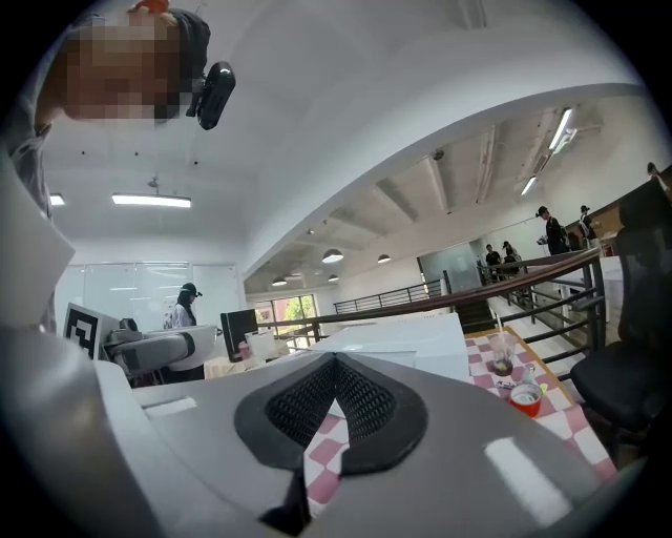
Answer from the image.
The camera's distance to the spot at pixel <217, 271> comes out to 2.95 m.
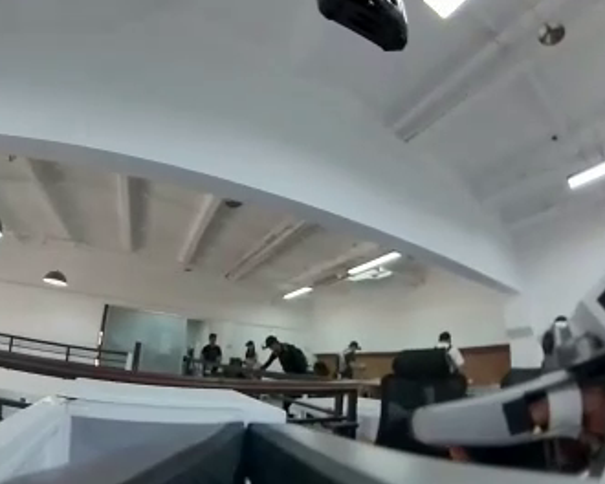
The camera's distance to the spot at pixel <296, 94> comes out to 2.38 m.
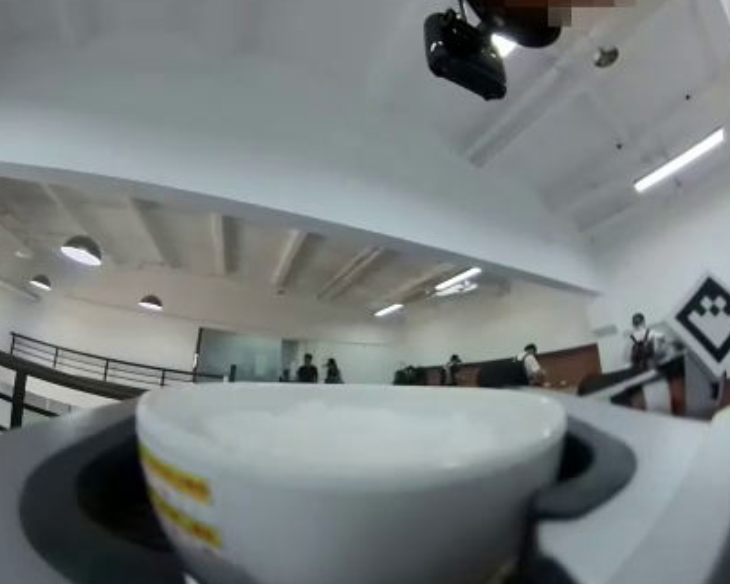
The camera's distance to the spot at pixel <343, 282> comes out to 6.30 m.
